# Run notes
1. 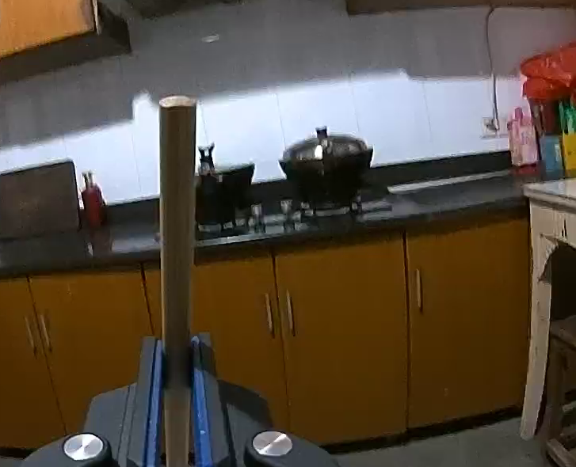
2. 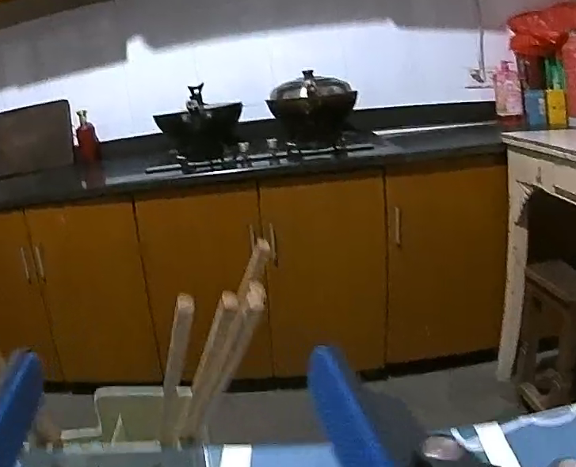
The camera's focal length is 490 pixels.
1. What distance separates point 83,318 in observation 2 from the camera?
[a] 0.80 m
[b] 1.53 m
[b]
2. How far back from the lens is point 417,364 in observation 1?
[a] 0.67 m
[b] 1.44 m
[b]
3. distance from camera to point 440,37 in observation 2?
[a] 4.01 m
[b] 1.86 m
[b]
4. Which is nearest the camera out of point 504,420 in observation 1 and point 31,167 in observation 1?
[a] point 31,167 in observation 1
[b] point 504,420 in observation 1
[b]
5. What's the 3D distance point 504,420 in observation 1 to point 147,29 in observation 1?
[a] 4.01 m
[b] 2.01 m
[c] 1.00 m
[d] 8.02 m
[b]
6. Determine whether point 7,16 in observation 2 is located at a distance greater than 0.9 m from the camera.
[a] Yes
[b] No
[a]
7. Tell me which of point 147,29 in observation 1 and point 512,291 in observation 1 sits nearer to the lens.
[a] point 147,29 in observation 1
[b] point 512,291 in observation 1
[b]
